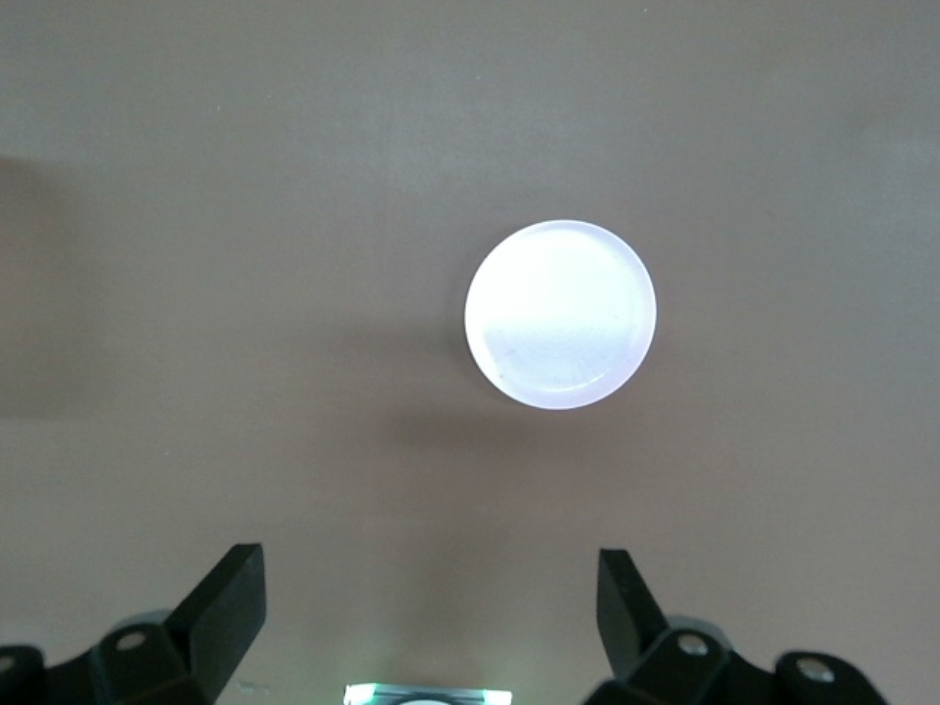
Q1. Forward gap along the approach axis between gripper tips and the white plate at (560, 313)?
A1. Around 41 cm forward.

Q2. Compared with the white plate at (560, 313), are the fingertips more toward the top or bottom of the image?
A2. The fingertips are nearer the bottom of the image than the white plate at (560, 313).

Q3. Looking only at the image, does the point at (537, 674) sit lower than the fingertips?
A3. Yes.

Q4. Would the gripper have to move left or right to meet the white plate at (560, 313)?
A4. Confirmed: right.

